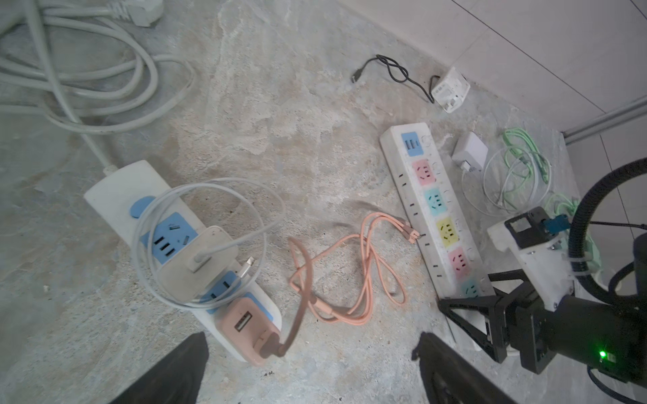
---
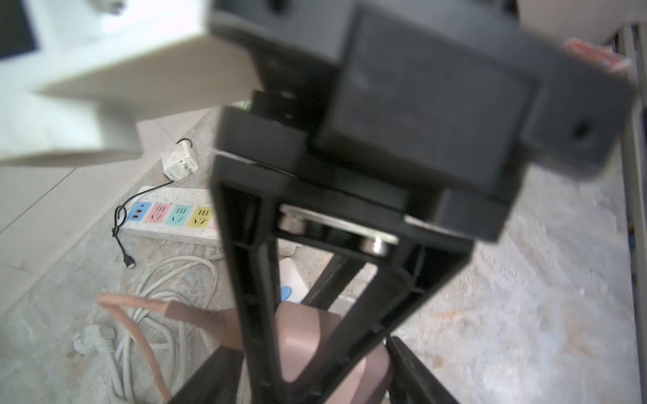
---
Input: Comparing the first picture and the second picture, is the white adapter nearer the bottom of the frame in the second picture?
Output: Yes.
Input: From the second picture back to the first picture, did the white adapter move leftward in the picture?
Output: No.
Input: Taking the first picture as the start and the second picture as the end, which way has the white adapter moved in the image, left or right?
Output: Left.
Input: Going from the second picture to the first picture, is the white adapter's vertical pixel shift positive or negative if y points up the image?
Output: Positive.
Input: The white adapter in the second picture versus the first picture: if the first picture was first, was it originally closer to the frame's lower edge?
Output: No.
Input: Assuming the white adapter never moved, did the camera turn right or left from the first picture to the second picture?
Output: Right.
